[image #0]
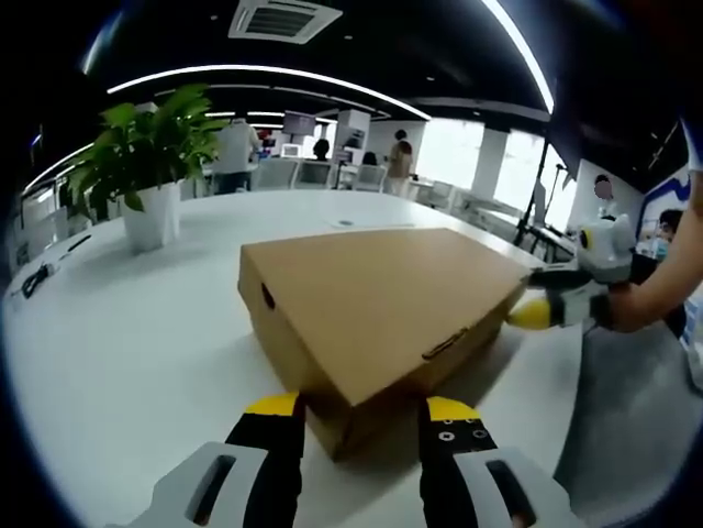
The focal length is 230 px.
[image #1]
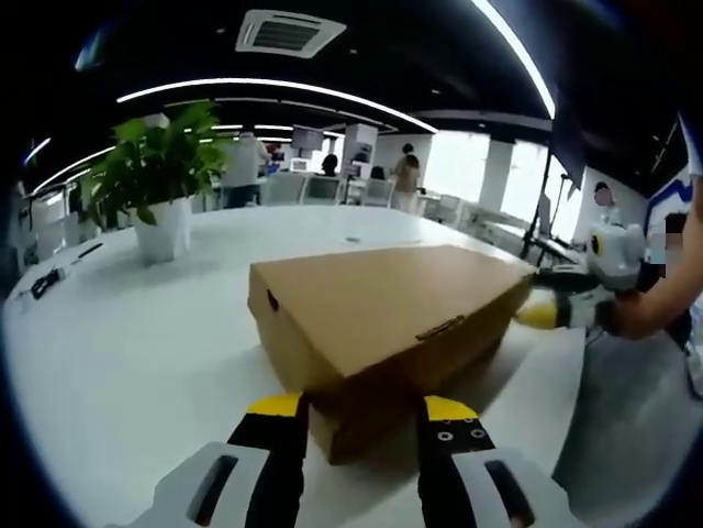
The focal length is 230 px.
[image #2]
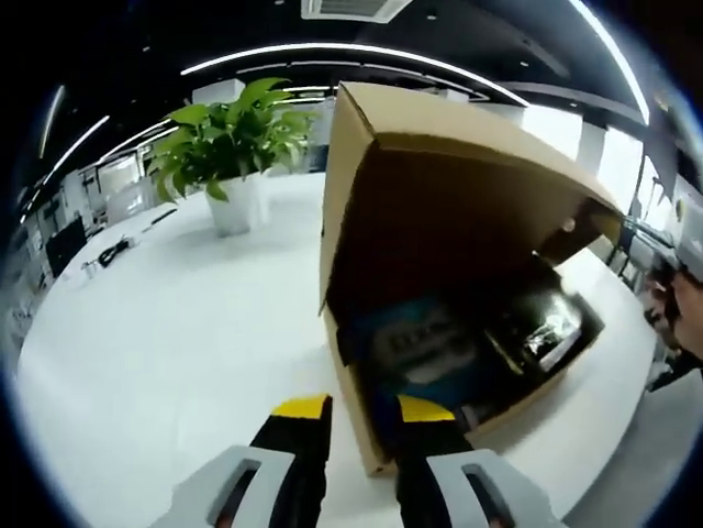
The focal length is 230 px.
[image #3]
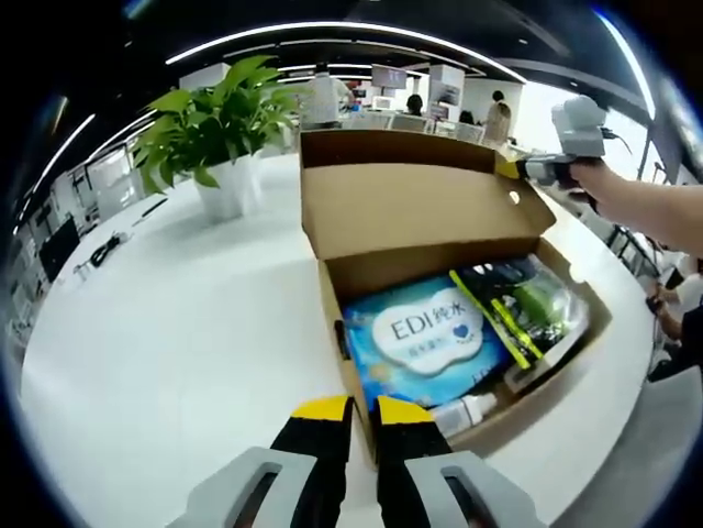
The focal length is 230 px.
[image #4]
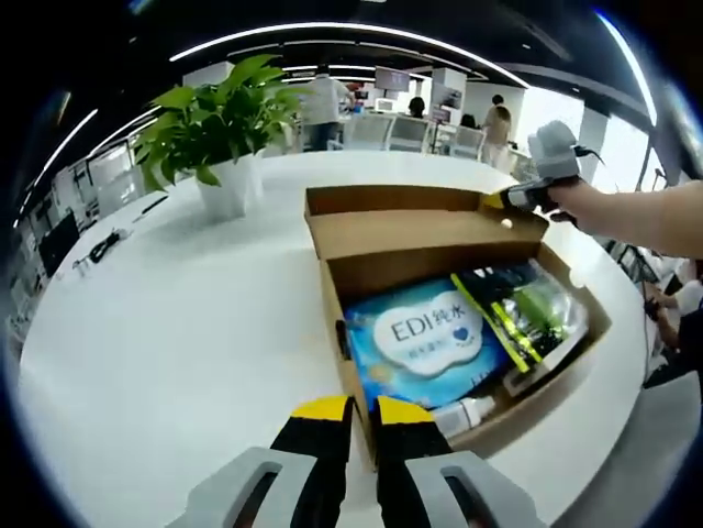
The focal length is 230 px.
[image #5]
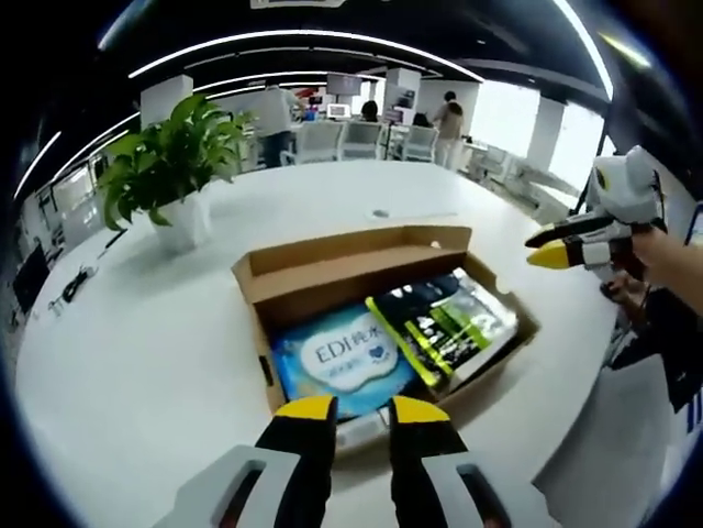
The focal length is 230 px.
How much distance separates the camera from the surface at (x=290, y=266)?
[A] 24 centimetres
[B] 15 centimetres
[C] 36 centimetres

C

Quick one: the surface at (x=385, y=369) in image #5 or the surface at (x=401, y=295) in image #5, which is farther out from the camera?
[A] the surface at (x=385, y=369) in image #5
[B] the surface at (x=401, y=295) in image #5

B

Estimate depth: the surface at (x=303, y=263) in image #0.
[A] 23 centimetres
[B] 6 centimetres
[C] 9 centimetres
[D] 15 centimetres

D

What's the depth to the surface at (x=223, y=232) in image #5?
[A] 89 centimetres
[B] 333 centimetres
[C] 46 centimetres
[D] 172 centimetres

C

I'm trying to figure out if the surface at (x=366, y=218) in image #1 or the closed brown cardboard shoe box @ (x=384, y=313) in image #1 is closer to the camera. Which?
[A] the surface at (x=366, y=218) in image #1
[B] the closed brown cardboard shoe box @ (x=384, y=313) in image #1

B

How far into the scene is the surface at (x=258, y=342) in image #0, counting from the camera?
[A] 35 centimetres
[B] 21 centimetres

B

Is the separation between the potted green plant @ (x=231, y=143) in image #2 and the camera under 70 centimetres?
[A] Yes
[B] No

A

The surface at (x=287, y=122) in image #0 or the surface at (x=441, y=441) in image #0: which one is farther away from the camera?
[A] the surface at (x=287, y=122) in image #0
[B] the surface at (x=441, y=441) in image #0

A

